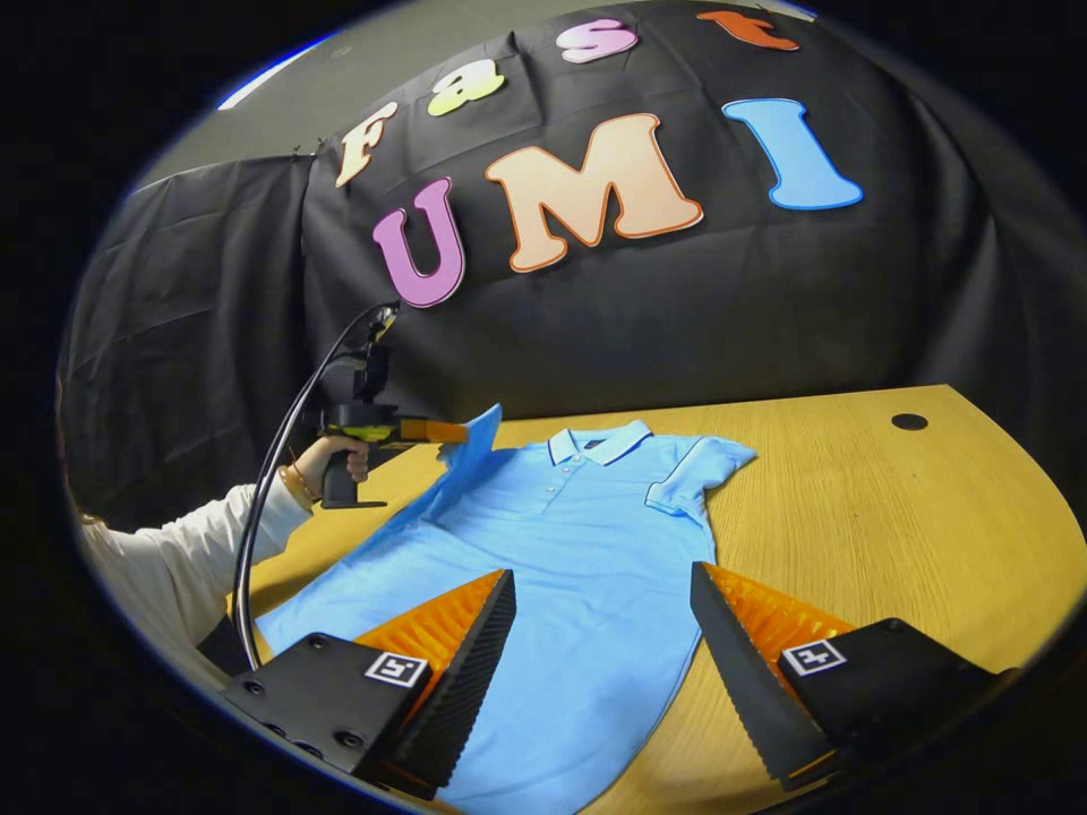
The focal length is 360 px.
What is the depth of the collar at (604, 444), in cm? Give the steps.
True size ≈ 14.7 cm
Edges: (549, 452), (641, 440)
Apparent size = √((641 − 549)² + (452 − 440)²) = 93 px
Distance = focal length × true size ÷ apparent size = 360 × 14.7 ÷ 93 = 56.9 cm
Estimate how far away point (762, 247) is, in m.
0.49
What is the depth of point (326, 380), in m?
0.82
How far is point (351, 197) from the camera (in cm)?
59.7
